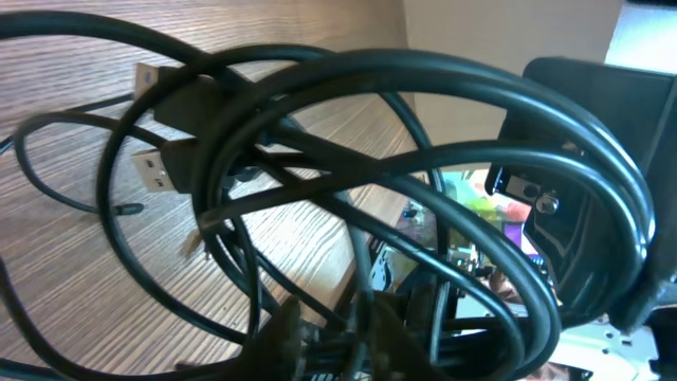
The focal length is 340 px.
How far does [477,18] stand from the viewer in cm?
71.3

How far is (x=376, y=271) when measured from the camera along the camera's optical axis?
0.554m

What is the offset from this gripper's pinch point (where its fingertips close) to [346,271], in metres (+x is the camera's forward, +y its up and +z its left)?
(0.430, -0.088, -0.012)

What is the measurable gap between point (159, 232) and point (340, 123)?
30.9 cm

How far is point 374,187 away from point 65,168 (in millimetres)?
488

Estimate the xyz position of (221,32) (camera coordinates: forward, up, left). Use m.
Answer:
(0.295, 0.138, 0.102)

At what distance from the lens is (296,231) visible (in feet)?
1.326

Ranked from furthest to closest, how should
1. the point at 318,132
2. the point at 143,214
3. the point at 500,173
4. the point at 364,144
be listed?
the point at 364,144, the point at 318,132, the point at 143,214, the point at 500,173

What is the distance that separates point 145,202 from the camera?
0.774 ft

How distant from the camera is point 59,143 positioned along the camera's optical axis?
0.626 ft

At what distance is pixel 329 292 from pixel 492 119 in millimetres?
576

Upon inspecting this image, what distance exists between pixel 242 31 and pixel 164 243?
0.202m

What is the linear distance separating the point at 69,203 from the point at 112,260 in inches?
1.76

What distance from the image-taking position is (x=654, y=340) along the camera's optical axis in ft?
1.112

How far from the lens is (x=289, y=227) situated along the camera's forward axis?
39.1 cm

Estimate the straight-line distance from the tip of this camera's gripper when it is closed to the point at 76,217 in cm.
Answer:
18.5

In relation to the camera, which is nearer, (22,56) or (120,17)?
(22,56)

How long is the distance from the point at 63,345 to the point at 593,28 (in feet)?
2.896

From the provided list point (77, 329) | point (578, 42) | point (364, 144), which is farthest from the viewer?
point (578, 42)

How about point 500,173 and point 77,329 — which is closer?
point 500,173

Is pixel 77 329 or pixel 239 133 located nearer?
pixel 239 133

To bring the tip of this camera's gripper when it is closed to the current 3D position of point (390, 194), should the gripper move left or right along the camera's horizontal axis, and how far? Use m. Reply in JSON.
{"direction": "right", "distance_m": 0.106}

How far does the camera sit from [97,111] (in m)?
0.208

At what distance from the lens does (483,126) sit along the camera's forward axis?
0.811m

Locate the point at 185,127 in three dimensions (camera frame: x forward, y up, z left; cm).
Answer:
(8.0, 1.5, 3.6)

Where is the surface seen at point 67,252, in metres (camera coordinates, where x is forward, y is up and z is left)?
(0.195, -0.035, 0.156)

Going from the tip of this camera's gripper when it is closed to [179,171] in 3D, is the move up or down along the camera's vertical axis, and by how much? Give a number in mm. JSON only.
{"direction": "up", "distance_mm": 39}
